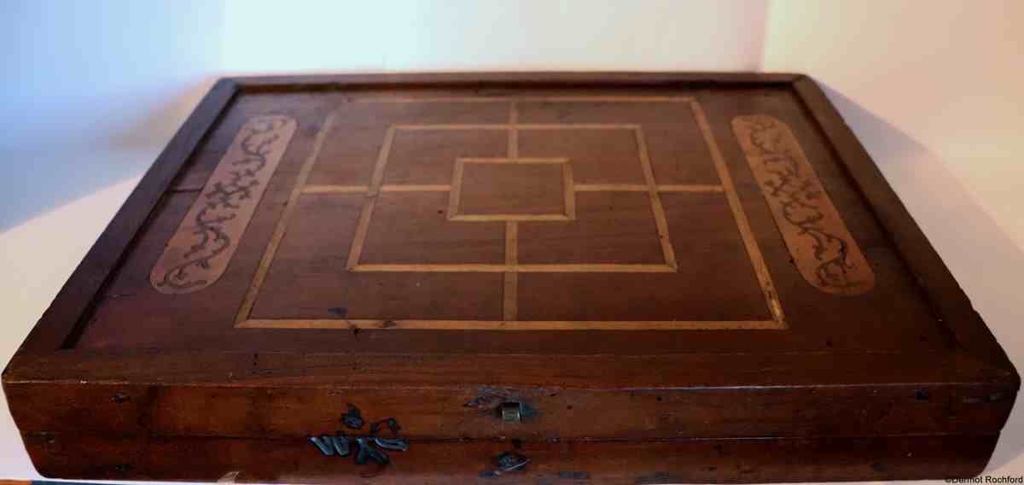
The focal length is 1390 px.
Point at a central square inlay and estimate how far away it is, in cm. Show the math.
Pixel: (512, 189)
Endpoints: (451, 189), (573, 189)
Size in pixels = 573 - 451 = 122 px
Physical size ~ 7.1 cm
Depth = focal length * physical size / size in pixels = 1390 * 7.1 / 122 = 80.9 cm
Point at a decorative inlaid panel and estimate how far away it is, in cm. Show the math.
Pixel: (802, 207)
Endpoints: (748, 117), (853, 294)
Size in pixels = sqrt((853 - 748)**2 + (294 - 117)**2) = 206 px
Physical size ~ 11.6 cm
Depth = focal length * physical size / size in pixels = 1390 * 11.6 / 206 = 78.3 cm
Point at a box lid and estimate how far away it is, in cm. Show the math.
Pixel: (513, 275)
Endpoints: (68, 282), (943, 275)
Size in pixels = sqrt((943 - 68)**2 + (282 - 275)**2) = 875 px
Physical size ~ 45.8 cm
Depth = focal length * physical size / size in pixels = 1390 * 45.8 / 875 = 72.8 cm
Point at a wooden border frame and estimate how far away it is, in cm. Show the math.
Pixel: (483, 367)
Endpoints: (67, 281), (963, 295)
Size in pixels = sqrt((963 - 67)**2 + (295 - 281)**2) = 896 px
Physical size ~ 44.2 cm
Depth = focal length * physical size / size in pixels = 1390 * 44.2 / 896 = 68.6 cm
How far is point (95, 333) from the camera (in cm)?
69.5
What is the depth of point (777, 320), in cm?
70.0
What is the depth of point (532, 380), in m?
0.662
